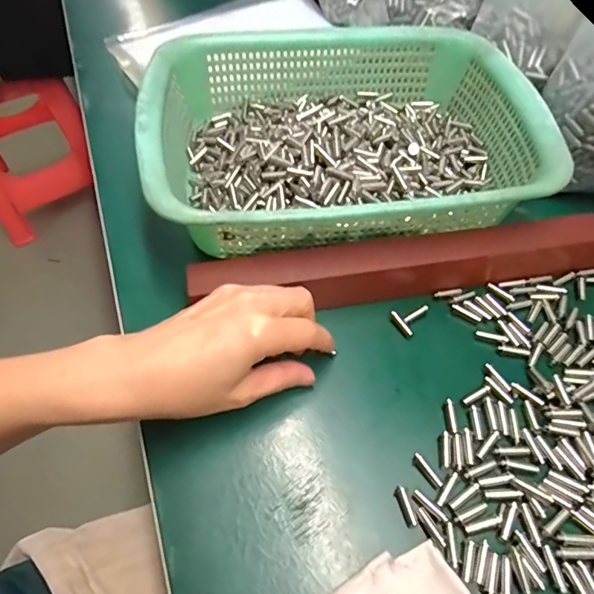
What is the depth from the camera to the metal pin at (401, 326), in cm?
32.1
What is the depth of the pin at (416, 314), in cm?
32.5
